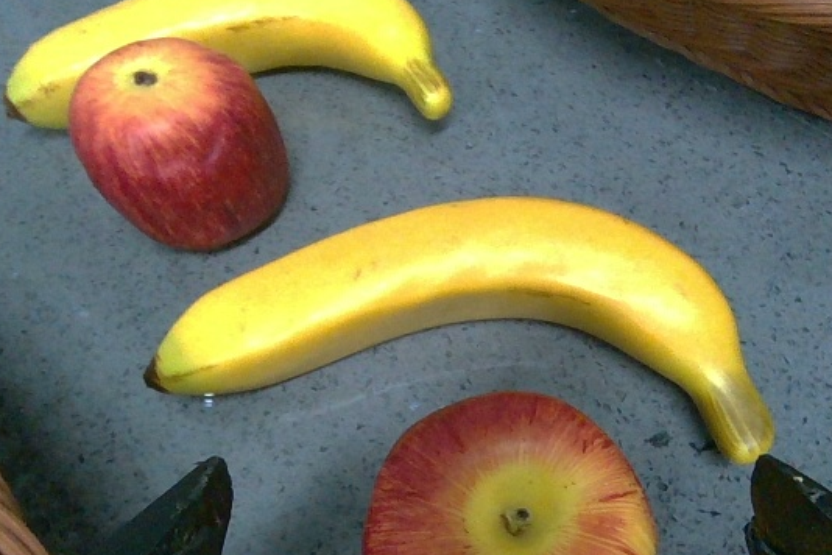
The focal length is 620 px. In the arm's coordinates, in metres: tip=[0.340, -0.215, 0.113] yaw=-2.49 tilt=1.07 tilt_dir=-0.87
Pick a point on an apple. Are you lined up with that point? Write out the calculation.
Apple: pixel (511, 541)
Where the gripper would land if lowered straight down: (478, 517)
Offset right in the picture ~ 0.006 m
Offset up in the picture ~ -0.005 m
Picture right, in the arm's axes = (cos(yaw), sin(yaw)) = (cos(-2.49), sin(-2.49)) = (-0.795, -0.606)
Picture up, in the arm's axes = (-sin(yaw), cos(yaw)) = (0.606, -0.795)
Move = offset right * picture right + offset up * picture up = 0.006 * (-0.795, -0.606) + (-0.005) * (0.606, -0.795) = (-0.008, 0.000) m
Goal = tip + move = (0.340, -0.215) + (-0.008, 0.000) = (0.332, -0.215) m
Length of the move = sqrt((-0.008)**2 + 0.000**2) = 0.008 m
Lined up (within 0.02 m)? 0.008 < 0.02, so yes
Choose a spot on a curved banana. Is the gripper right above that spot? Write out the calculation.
Curved banana: pixel (536, 258)
Where the gripper would land if lowered straight down: (478, 517)
Offset right in the picture ~ 0.021 m
Offset up in the picture ~ 0.085 m
Picture right, in the arm's axes = (cos(yaw), sin(yaw)) = (cos(-2.49), sin(-2.49)) = (-0.795, -0.606)
Picture up, in the arm's axes = (-sin(yaw), cos(yaw)) = (0.606, -0.795)
Move = offset right * picture right + offset up * picture up = 0.021 * (-0.795, -0.606) + 0.085 * (0.606, -0.795) = (0.035, -0.080) m
Goal = tip + move = (0.340, -0.215) + (0.035, -0.080) = (0.375, -0.295) m
Length of the move = sqrt(0.035**2 + (-0.080)**2) = 0.087 m
Lined up (within 0.02 m)? 0.087 >= 0.02, so no
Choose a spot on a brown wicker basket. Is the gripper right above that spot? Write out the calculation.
Brown wicker basket: pixel (817, 30)
Where the gripper would land if lowered straight down: (478, 517)
Offset right in the picture ~ 0.115 m
Offset up in the picture ~ 0.154 m
Picture right, in the arm's axes = (cos(yaw), sin(yaw)) = (cos(-2.49), sin(-2.49)) = (-0.795, -0.606)
Picture up, in the arm's axes = (-sin(yaw), cos(yaw)) = (0.606, -0.795)
Move = offset right * picture right + offset up * picture up = 0.115 * (-0.795, -0.606) + 0.154 * (0.606, -0.795) = (0.002, -0.192) m
Goal = tip + move = (0.340, -0.215) + (0.002, -0.192) = (0.342, -0.407) m
Length of the move = sqrt(0.002**2 + (-0.192)**2) = 0.192 m
Lined up (within 0.02 m)? 0.192 >= 0.02, so no
